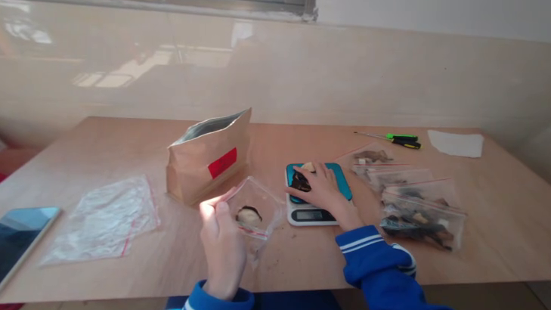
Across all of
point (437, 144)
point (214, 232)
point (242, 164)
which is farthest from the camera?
point (437, 144)

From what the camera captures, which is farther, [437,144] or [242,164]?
[437,144]

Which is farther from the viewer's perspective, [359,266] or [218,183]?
[218,183]

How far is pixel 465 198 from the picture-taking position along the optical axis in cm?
53.4

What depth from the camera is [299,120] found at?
0.733m

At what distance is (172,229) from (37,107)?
27.01 inches

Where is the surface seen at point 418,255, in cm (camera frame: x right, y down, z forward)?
(25.4, 23.4, 44.4)

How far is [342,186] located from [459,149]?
0.437m

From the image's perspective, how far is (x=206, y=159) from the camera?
1.370 feet

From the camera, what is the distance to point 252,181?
0.398m

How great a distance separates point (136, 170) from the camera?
0.576 m

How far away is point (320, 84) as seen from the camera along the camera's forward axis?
24.11 inches

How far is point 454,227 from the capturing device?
1.471 feet

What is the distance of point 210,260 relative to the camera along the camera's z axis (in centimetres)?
31.6

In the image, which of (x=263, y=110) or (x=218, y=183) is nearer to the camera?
(x=218, y=183)

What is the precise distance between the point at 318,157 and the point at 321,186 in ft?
0.503

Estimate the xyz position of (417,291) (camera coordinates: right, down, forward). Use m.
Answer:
(0.170, 0.215, 0.308)

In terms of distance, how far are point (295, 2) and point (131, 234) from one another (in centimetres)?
66.3

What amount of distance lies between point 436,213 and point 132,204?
582 mm

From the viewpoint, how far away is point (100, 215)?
18.92 inches

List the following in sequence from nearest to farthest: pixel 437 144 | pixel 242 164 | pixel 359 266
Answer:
1. pixel 359 266
2. pixel 242 164
3. pixel 437 144

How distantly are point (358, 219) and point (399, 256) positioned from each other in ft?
0.267

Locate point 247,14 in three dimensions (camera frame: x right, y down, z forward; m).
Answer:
(-0.061, -0.393, 0.464)
